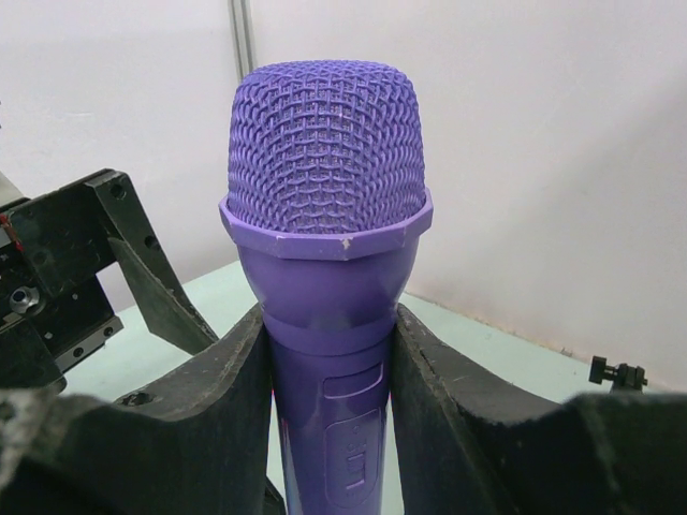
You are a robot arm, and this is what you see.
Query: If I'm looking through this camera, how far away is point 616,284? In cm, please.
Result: about 59.9 cm
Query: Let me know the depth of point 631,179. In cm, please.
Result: about 54.6 cm
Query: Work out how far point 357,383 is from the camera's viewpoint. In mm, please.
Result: about 115 mm
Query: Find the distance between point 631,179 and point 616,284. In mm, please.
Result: about 138 mm
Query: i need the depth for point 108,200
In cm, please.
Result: about 24.0 cm
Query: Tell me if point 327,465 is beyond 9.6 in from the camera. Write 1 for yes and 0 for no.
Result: 0
